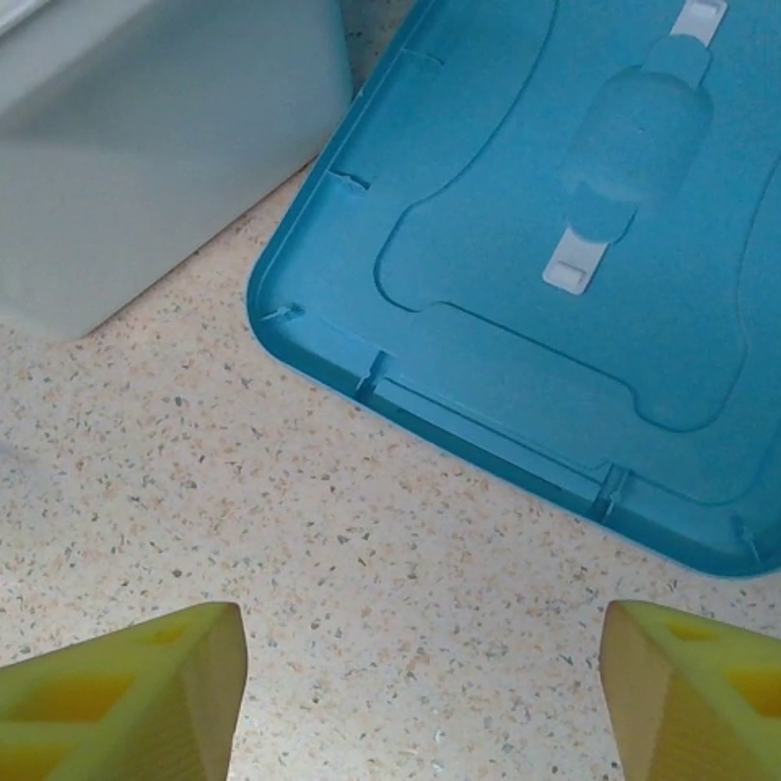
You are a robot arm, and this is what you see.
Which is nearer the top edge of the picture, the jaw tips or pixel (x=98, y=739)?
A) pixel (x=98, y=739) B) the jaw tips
B) the jaw tips
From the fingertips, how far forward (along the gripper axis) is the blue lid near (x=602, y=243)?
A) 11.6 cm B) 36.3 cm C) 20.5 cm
C) 20.5 cm
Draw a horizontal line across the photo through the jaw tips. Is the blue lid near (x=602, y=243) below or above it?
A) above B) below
A) above
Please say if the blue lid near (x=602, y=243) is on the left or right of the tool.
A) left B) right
B) right
